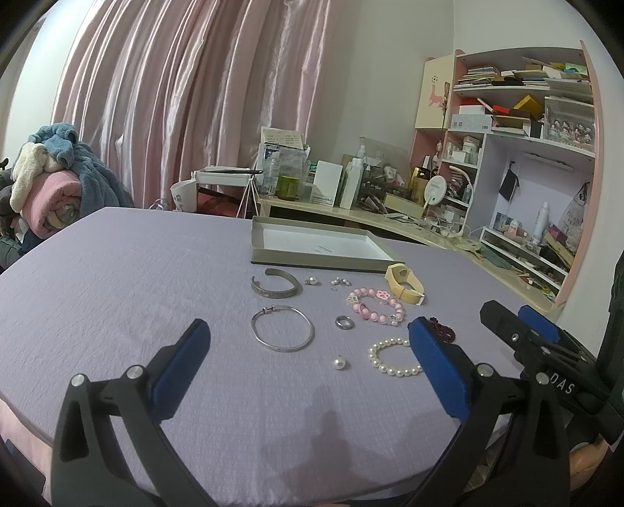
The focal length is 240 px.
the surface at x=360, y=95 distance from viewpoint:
1135 millimetres.
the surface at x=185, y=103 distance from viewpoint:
863 millimetres.
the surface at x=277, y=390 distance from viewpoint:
180 millimetres.
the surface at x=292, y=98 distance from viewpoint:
1070 millimetres.
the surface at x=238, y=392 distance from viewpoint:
167 millimetres.
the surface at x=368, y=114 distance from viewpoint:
1197 millimetres.
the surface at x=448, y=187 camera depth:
1065 millimetres.
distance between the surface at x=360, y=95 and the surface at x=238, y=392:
1453 millimetres.
